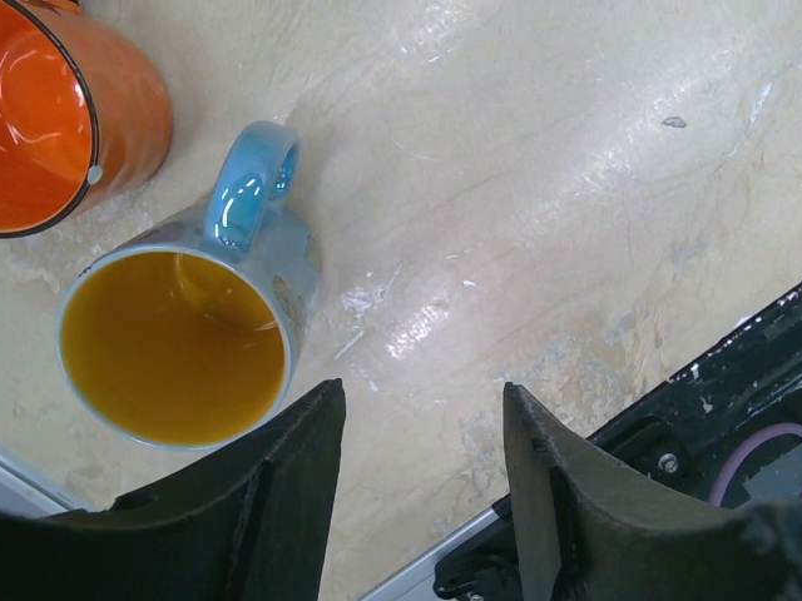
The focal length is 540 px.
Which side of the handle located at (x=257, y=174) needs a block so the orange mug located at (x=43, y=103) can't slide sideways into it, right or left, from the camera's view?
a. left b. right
a. left
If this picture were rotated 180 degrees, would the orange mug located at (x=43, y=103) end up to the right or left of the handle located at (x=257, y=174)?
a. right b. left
a. right
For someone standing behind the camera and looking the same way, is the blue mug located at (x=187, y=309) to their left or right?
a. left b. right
a. left
